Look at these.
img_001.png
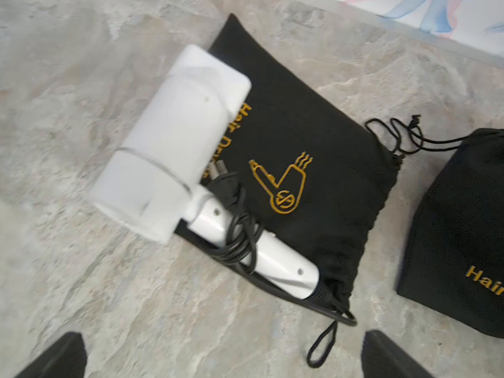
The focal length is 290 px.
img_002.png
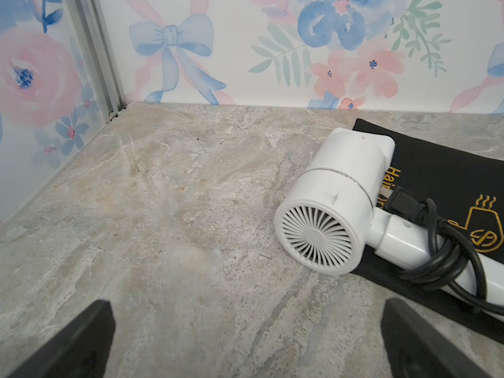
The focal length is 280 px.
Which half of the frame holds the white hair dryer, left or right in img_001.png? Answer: left
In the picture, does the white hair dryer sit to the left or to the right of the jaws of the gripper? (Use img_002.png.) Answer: right
